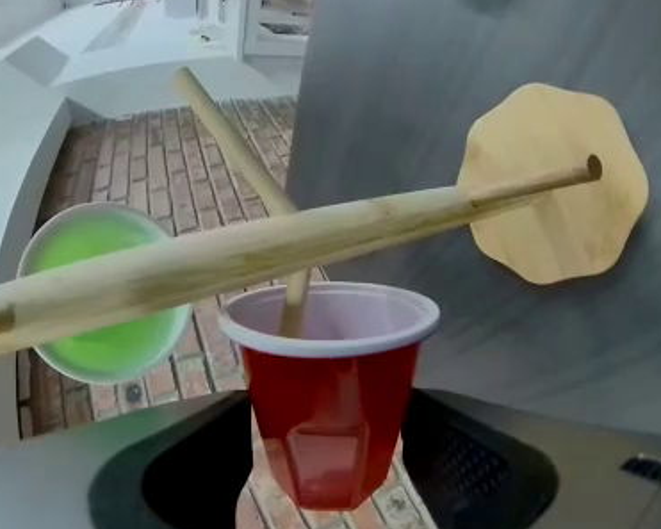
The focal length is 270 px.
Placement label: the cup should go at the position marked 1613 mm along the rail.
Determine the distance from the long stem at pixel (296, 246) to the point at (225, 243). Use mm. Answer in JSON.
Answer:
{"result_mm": 24}
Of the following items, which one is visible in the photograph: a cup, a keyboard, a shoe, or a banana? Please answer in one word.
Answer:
Cup
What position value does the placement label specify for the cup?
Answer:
The label specifies a position of 1613 mm.
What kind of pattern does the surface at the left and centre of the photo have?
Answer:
A brick pattern.
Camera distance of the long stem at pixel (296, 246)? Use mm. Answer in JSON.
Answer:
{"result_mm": 93}
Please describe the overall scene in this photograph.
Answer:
A red cup with a white rim is held between dark gripper fingers, with a wooden rod standing in it. Another wooden rod extends across the view, near a pale wooden piece with a scalloped edge on a grey surface. A round white container with a bright green interior rests on a brick-patterned surface to the left.
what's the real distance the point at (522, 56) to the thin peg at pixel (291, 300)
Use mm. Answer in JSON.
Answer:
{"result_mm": 268}
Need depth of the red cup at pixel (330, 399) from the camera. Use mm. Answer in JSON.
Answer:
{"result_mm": 67}
